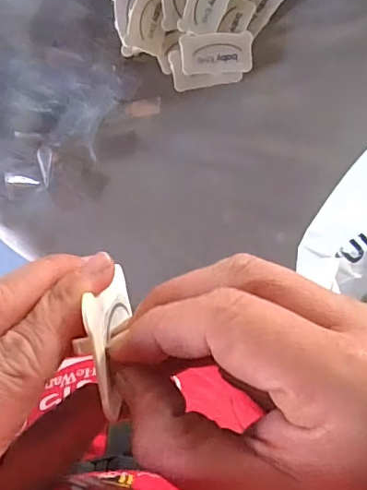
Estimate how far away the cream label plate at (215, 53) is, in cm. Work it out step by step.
Edge pixels: (180, 55), (251, 51)
True size ≈ 7.5 cm
Size in pixels = √((251 − 180)² + (55 − 51)²) = 71 px
Focal length ≈ 520 px
Distance = focal length × true size / size in pixels = 520 × 7.5 / 71 = 54.9 cm
